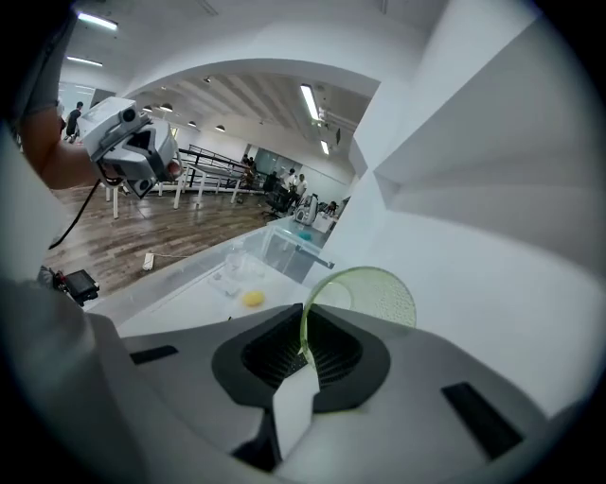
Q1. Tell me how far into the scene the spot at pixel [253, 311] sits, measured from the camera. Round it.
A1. 19 in from the camera.

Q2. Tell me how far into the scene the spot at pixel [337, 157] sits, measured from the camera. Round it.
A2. 179 in from the camera.

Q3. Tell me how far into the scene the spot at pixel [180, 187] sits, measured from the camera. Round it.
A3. 77 in from the camera.

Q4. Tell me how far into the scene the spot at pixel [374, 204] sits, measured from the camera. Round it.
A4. 28 in from the camera.

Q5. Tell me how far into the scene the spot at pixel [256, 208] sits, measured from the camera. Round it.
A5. 162 in from the camera.

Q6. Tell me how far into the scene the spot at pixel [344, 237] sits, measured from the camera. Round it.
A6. 32 in from the camera.

